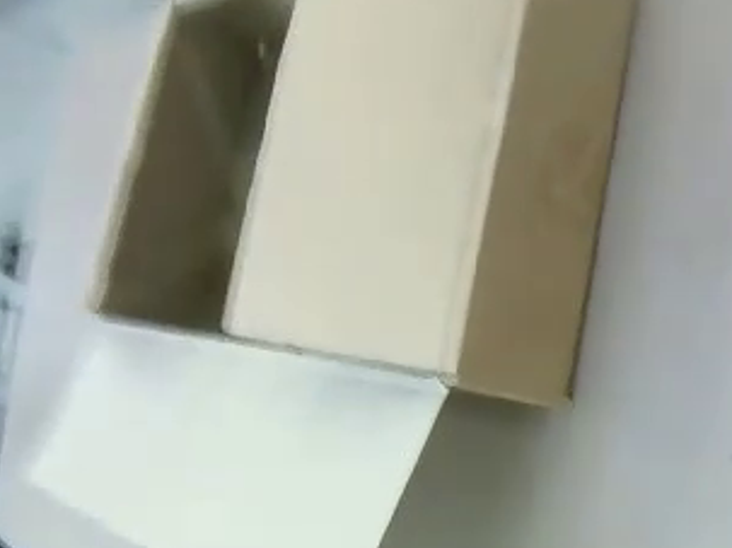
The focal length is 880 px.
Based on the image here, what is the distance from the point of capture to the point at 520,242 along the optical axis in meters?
0.409

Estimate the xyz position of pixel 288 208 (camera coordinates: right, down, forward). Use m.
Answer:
(-0.038, -0.032, 0.428)

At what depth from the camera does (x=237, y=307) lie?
43.0 centimetres

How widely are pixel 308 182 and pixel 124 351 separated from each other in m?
0.234

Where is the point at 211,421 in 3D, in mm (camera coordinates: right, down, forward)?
(-88, 82, 484)

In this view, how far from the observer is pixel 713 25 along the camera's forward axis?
440 millimetres

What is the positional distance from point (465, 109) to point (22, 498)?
29.09 inches

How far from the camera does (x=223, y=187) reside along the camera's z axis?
2.298 ft

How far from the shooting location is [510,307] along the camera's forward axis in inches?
16.02

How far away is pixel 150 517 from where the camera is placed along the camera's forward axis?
474 millimetres

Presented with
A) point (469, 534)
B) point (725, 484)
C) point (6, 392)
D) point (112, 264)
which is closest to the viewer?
point (725, 484)

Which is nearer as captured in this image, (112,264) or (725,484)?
(725,484)

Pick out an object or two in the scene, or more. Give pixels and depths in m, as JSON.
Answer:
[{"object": "box", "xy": [421, 153], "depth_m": 0.403}]

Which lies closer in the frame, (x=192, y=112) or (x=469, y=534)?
(x=469, y=534)

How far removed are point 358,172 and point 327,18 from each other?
89 millimetres

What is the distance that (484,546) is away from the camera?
0.473 metres

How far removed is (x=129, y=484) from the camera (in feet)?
1.664

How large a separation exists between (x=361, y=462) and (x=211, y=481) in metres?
0.105
